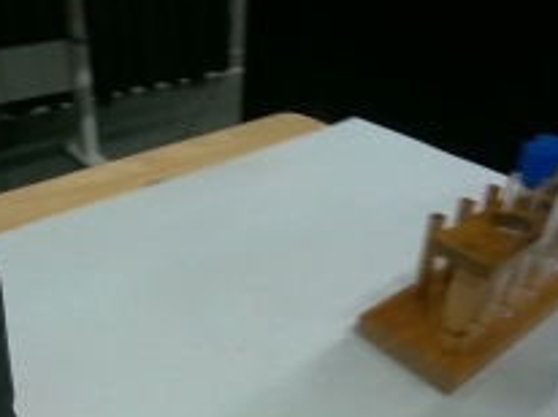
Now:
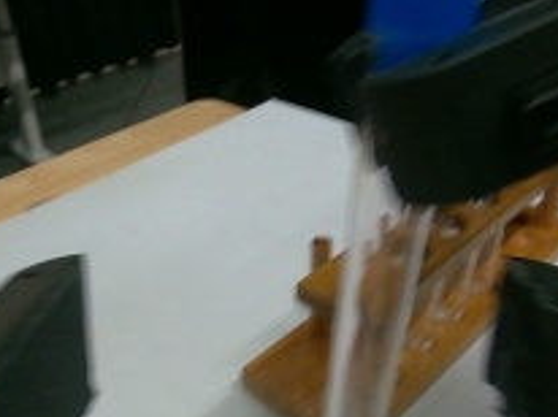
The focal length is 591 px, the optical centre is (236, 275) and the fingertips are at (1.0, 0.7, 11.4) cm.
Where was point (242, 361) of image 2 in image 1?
[355, 312]
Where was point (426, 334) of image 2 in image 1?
[508, 306]
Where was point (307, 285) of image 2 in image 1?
[439, 240]
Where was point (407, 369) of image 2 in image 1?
[494, 328]
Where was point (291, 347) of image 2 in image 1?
[401, 302]
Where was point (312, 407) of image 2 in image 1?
[417, 349]
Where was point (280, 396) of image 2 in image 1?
[389, 339]
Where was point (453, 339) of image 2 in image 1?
[530, 312]
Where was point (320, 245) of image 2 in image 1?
[437, 218]
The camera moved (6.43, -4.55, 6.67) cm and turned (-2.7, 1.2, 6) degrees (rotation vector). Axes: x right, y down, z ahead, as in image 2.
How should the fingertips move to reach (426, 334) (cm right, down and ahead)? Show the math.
Same point in image 1: (508, 306)
Lens distortion: small
Without the rotation = (508, 306) rotated by (2.7, -1.2, -6) degrees = (493, 250)
Shift in y = 250 - 334 = -84 px
Pixels from centre = 250 - 275 = -25 px
Depth = (focal length * move down - pixels from centre * move ahead) / shift = (591 * (-4.55) - (-25) * 6.67) / (-84) = (-2689.05 - (-166.75)) / (-84) = -2522.3 / (-84) = 30.0 cm
Right of the camera = (x - centre x) * depth / focal length = (426 - 236) * 30.0 / 591 = 9.6 cm
Down from the camera = (y - centre y) * depth / focal length = (334 - 275) * 30.0 / 591 = 3.0 cm
Offset = (right, down, depth) - fingertips = (9.6, 3.0, 30.0) - (1.0, 0.7, 11.4) = (8.6, 2.3, 18.6) cm
If I closed now, would that point be between the fingertips? no
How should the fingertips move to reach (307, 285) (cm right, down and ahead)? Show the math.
Same point in image 1: (439, 240)
Lens distortion: small
Without the rotation = (439, 240) rotated by (2.7, -1.2, -6) degrees = (420, 192)
Shift in x = 420 - 307 = 113 px
Pixels from centre = 420 - 236 = 184 px
Depth = (focal length * move right - pixels from centre * move ahead) / shift = (591 * 6.43 - 184 * 6.67) / 113 = (3800.13 - 1227.28) / 113 = 2572.85 / 113 = 22.8 cm
Right of the camera = (x - centre x) * depth / focal length = (307 - 236) * 22.8 / 591 = 2.7 cm
Down from the camera = (y - centre y) * depth / focal length = (285 - 275) * 22.8 / 591 = 0.4 cm
Offset = (right, down, depth) - fingertips = (2.7, 0.4, 22.8) - (1.0, 0.7, 11.4) = (1.7, -0.3, 11.4) cm
If I closed now, would that point be between the fingertips? no
